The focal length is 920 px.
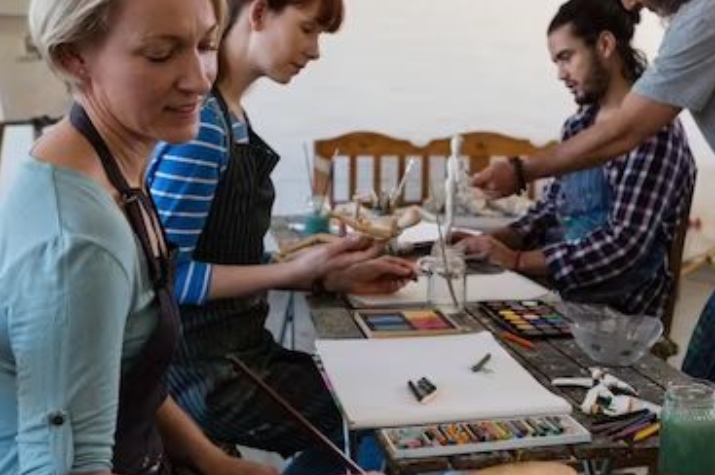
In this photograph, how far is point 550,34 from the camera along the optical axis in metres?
2.37

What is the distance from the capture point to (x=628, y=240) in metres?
2.14

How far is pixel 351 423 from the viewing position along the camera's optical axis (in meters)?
1.15

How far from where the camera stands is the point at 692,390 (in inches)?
40.4

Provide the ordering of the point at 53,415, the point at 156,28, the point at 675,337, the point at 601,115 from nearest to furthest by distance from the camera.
the point at 53,415 < the point at 156,28 < the point at 601,115 < the point at 675,337

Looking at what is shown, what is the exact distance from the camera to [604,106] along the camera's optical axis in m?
2.40

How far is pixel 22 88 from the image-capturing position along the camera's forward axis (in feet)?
12.8

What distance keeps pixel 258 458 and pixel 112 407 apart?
1968 millimetres

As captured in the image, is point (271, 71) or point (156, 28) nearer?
point (156, 28)

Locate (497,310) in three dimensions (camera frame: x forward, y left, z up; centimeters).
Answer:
(172, -26, -14)

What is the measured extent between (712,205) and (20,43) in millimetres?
3789

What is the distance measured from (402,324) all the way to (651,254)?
0.87 m

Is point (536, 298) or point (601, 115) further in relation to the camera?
point (601, 115)

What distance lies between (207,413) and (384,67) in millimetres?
3708

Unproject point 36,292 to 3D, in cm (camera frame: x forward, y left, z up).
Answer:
(86, 29, -5)

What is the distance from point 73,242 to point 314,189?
2441 mm

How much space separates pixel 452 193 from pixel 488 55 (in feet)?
10.7

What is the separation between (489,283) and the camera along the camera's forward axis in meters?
1.95

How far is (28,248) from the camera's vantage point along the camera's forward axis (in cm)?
87

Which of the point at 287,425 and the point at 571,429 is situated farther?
the point at 287,425

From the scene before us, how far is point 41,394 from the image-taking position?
0.85m

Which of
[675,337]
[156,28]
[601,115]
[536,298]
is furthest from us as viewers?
[675,337]

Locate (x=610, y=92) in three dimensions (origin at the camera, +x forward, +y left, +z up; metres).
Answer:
(2.37, -0.66, 0.38)
